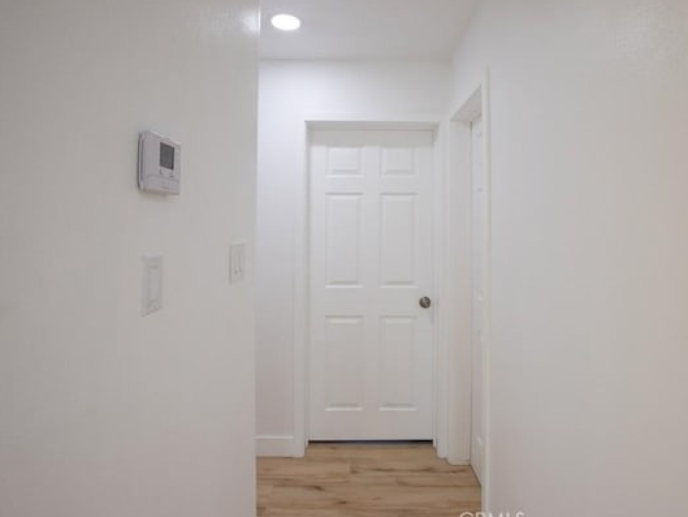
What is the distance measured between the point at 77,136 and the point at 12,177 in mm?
114

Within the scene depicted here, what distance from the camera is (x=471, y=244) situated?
92.8 inches

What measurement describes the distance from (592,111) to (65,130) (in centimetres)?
101

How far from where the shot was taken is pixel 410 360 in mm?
2633

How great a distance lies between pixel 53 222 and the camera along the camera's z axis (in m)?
0.53

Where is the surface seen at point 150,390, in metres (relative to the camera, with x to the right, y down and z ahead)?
(-0.34, 0.23, 0.76)

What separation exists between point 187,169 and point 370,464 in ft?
6.84

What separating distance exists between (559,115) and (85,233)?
110cm

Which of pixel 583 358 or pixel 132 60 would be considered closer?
pixel 132 60

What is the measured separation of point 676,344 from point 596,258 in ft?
0.87

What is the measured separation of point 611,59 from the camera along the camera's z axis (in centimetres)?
85

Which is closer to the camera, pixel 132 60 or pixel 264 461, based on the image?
pixel 132 60

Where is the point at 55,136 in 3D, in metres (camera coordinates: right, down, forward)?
(-0.35, -0.15, 0.53)

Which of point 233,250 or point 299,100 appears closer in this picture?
point 233,250

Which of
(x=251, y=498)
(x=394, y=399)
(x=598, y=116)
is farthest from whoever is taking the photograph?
(x=394, y=399)

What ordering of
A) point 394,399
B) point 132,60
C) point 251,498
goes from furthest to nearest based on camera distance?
point 394,399 > point 251,498 > point 132,60

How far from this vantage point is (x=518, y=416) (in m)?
1.40

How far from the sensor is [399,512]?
1.98 meters

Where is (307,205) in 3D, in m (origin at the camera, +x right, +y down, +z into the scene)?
(-0.22, -0.33, 2.57)

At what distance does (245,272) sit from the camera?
1308mm

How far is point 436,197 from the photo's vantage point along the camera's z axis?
2535mm

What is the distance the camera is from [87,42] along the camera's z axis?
58 centimetres

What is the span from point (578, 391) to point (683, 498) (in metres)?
0.33
